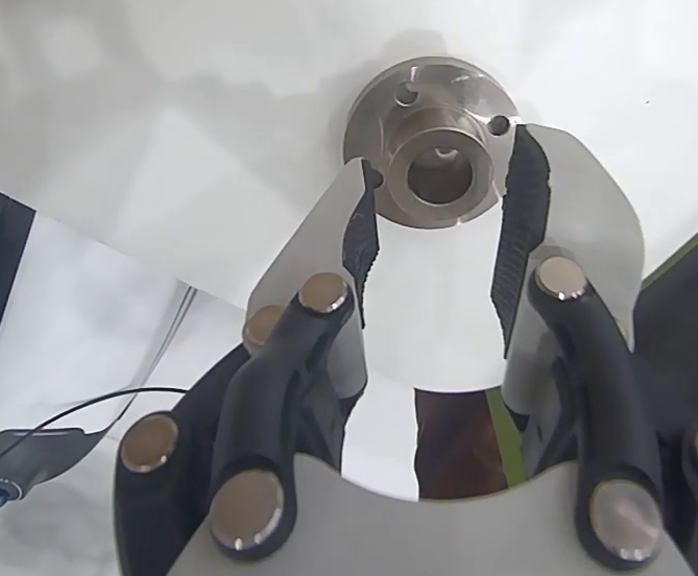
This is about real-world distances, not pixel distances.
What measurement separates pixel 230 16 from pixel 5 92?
7.2 cm

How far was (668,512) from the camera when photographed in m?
0.07

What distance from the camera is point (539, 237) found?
0.296 feet

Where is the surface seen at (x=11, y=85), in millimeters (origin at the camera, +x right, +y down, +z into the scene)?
(-100, -60, 154)

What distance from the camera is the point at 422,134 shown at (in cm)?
13.4

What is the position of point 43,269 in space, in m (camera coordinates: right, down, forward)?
(-0.290, -0.020, 0.534)

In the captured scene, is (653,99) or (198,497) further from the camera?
(653,99)

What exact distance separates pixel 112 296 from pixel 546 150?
551mm

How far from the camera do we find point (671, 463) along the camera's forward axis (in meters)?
0.07

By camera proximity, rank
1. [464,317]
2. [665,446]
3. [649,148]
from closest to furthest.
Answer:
[665,446], [649,148], [464,317]

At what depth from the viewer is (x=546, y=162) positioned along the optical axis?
0.322 ft

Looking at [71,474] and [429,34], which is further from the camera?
[71,474]

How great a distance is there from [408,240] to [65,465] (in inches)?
29.28

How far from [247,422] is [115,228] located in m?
0.13

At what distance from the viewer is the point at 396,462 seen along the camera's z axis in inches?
52.81

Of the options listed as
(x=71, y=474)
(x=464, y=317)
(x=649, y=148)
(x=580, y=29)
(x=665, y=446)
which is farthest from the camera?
(x=71, y=474)

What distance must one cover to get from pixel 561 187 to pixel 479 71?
0.195 feet

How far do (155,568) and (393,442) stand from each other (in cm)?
127.2

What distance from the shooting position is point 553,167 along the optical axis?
0.10 m

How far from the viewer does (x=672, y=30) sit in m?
0.12

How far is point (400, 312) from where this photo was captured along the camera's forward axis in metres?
0.20

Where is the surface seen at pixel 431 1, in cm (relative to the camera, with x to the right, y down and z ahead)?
(2.0, -8.0, 12.8)

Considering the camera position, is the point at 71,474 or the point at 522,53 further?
the point at 71,474
